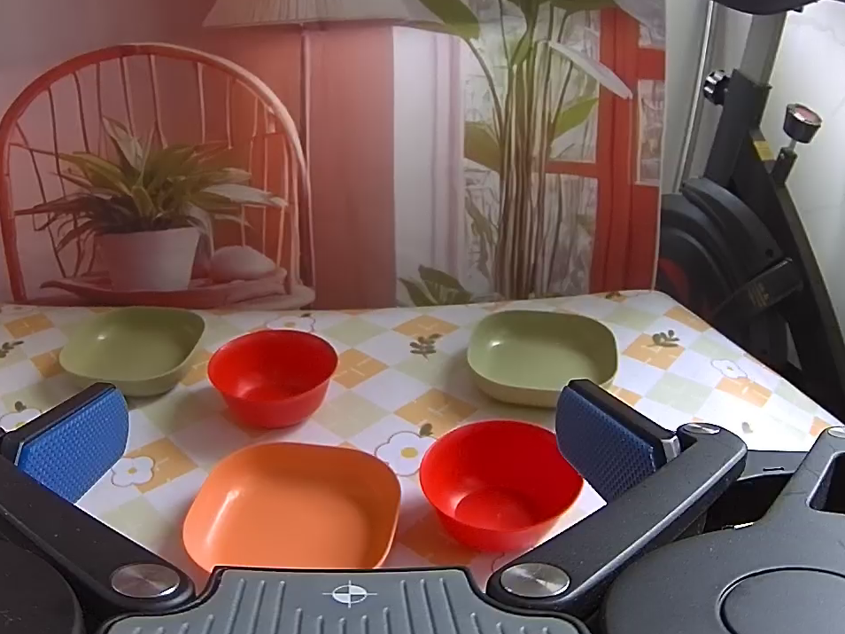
Horizontal centring check: should the orange plate near (x=275, y=505) move left or right, with the camera held still?
right
Imagine someone sliding the green dish near (x=138, y=349) over to the red bowl near (x=271, y=378). Right or left, in the image?
right
Which way must the red bowl near (x=271, y=378) move to reach the olive green plate near (x=522, y=354), left or right?
right
Looking at the gripper camera image, is the red bowl near (x=271, y=378) narrower than 5 cm?
Nope
Looking at the green dish near (x=138, y=349), would the orange plate near (x=275, y=505) have to come closer to the camera or go farther from it to end up there?
farther
With respect to the picture, does the red bowl near (x=271, y=378) head down or up to reach the orange plate near (x=275, y=505)?
down
